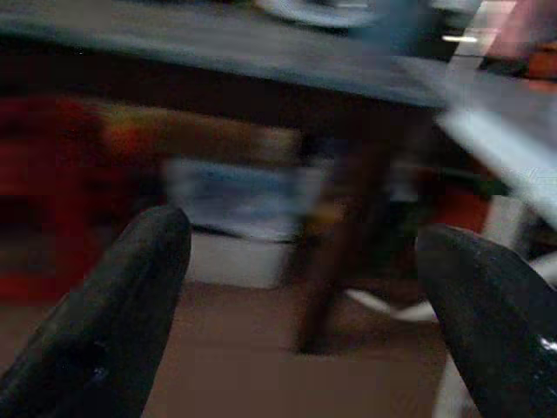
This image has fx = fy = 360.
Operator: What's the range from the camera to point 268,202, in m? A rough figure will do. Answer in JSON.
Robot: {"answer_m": 1.01}
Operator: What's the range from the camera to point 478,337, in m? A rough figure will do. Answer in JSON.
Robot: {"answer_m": 0.07}
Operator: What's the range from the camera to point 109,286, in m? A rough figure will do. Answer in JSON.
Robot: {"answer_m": 0.06}
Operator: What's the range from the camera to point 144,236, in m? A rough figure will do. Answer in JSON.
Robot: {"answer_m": 0.08}
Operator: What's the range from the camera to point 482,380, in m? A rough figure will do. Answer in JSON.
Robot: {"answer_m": 0.07}
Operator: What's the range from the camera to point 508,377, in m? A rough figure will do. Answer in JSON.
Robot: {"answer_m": 0.07}
